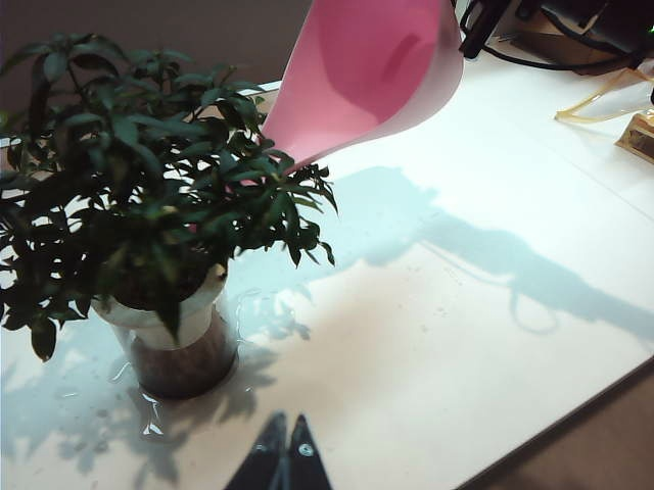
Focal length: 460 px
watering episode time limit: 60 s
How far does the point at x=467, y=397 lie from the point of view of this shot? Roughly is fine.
About 47 cm.

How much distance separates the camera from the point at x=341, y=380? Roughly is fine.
Close to 48 cm.

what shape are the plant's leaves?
narrow ovals with pointed tips

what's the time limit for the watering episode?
The limit is 60 s.

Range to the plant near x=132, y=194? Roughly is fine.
About 23 cm from the camera.

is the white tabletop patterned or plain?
It's plain, with shadows and some wet spots on it.

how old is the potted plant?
Can't tell the plant's age from a photo.

